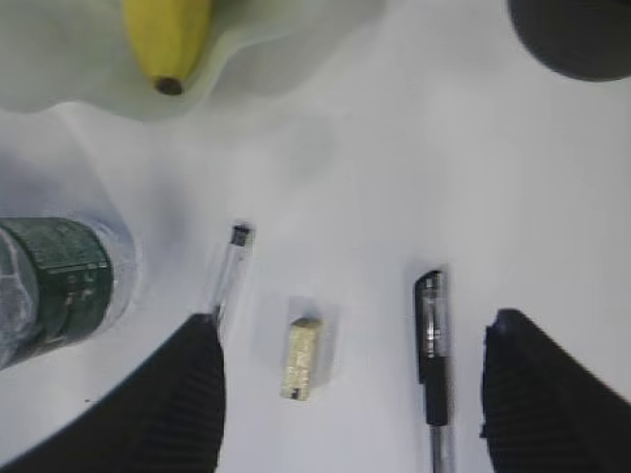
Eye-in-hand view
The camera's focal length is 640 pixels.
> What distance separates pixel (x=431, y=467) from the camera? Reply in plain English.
Pixel (x=431, y=467) has a depth from the camera of 0.299 m.
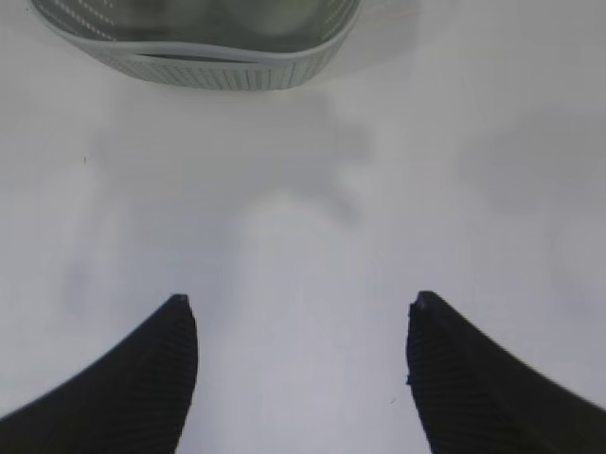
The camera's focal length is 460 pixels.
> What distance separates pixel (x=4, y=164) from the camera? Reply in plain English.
Pixel (x=4, y=164) has a depth from the camera of 0.278 m.
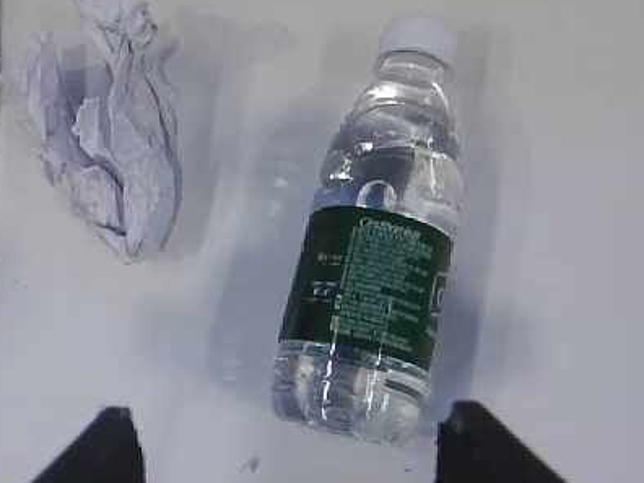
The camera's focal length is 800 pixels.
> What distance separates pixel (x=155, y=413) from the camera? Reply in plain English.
Pixel (x=155, y=413) has a depth from the camera of 0.352 m.
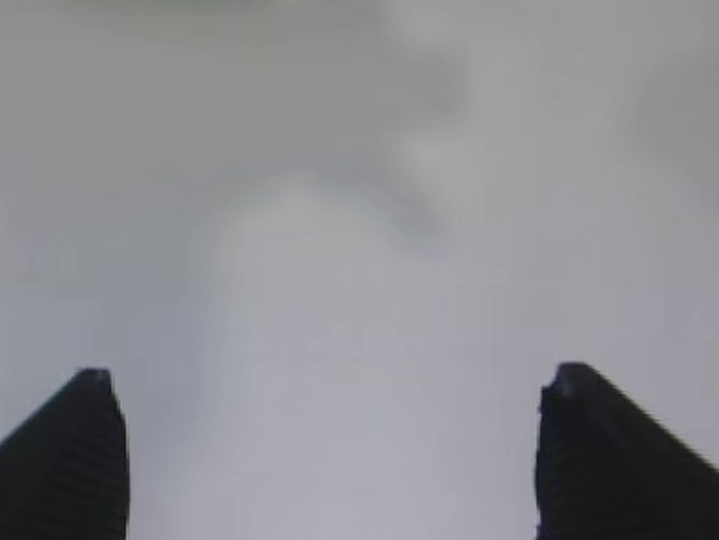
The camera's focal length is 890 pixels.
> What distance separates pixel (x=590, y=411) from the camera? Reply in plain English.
Pixel (x=590, y=411) has a depth from the camera of 0.103 m.
